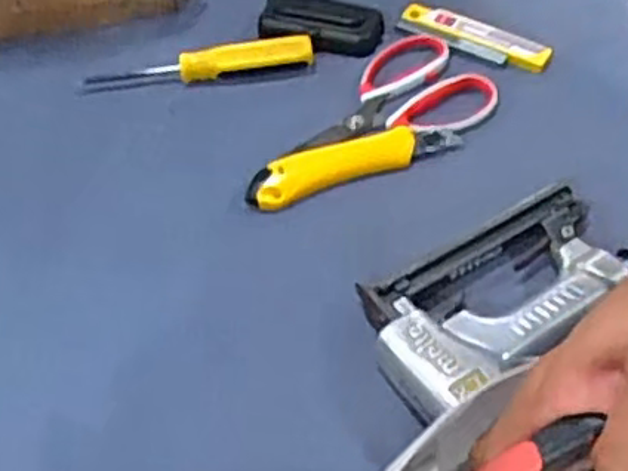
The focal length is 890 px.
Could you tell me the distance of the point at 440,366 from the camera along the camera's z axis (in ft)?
1.793

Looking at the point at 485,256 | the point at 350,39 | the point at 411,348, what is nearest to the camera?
the point at 411,348

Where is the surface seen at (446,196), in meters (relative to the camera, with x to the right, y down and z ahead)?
(0.103, -0.030, 0.693)

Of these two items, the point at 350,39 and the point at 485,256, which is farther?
the point at 350,39

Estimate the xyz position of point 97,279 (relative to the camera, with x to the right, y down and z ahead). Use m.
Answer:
(-0.162, 0.033, 0.665)

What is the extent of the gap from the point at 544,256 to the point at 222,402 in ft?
0.811

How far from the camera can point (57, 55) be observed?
80.1 cm

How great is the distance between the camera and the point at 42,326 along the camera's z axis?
0.646 m

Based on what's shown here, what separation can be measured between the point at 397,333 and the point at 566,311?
0.367ft

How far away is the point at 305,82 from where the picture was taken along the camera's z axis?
768mm

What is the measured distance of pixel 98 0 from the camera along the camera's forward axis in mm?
804

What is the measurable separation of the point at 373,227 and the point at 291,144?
0.345 ft

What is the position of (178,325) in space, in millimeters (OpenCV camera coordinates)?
(-97, 64, 639)

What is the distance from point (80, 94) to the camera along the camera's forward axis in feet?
2.537

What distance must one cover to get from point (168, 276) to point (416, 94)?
255 mm

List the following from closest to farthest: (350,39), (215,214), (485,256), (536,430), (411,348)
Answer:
(536,430), (411,348), (485,256), (215,214), (350,39)

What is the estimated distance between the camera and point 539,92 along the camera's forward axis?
747 mm

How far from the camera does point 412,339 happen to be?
0.562 m

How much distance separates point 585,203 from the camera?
66.3 cm

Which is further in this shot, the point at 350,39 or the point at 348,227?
the point at 350,39

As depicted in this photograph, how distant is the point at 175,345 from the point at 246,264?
8.3cm

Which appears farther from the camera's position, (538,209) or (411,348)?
(538,209)

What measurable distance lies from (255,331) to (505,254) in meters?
0.185
